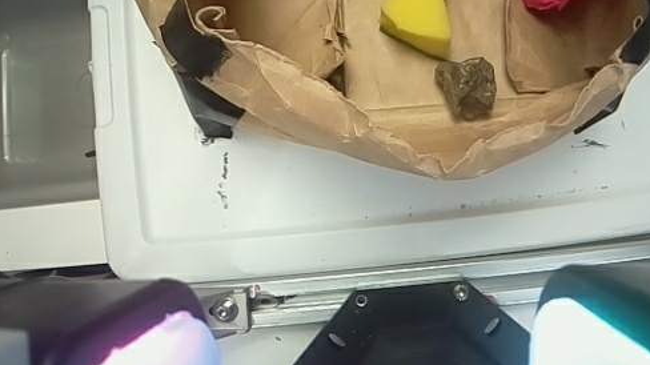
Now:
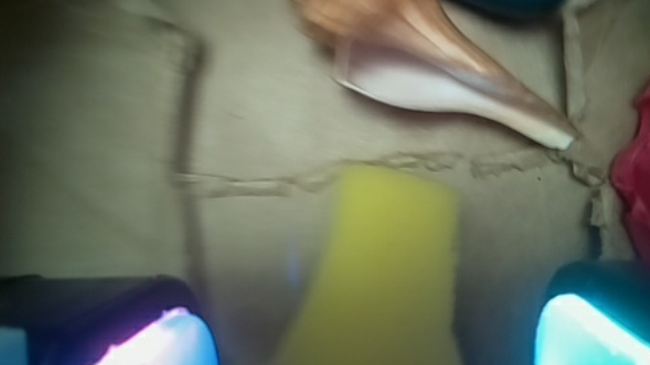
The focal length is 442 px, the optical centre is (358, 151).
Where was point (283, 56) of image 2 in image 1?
out of view
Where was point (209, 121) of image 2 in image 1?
out of view
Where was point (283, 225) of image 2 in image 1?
out of view
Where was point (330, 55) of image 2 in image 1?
out of view
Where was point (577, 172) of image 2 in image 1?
out of view
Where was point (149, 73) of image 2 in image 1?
out of view
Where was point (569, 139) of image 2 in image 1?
out of view
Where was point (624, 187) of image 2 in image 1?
out of view
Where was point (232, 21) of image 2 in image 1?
out of view
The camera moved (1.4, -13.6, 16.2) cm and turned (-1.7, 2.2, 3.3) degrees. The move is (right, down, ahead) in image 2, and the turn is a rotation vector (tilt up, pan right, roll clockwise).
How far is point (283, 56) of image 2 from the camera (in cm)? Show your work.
In image 1: out of view, so can't triangulate
Estimated depth ≈ 12.2 cm
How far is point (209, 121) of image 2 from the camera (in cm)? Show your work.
In image 1: out of view, so can't triangulate
Estimated depth ≈ 12.0 cm
